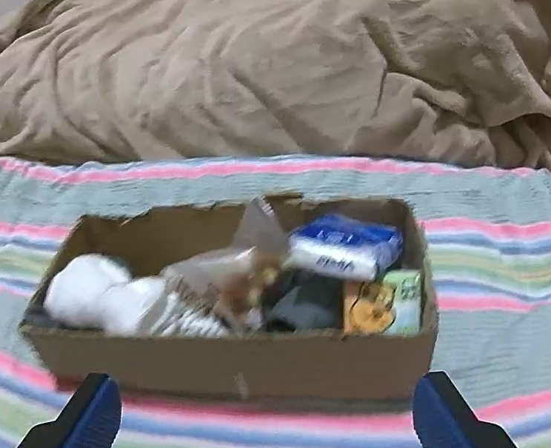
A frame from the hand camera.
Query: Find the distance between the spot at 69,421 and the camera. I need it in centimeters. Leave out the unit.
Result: 8.6
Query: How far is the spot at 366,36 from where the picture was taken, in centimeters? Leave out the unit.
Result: 42.7
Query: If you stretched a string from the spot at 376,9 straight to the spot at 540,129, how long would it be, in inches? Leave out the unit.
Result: 8.5
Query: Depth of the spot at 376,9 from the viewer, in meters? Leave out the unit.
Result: 0.427
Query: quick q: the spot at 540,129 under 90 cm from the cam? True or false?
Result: True
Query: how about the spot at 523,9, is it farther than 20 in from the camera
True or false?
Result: False
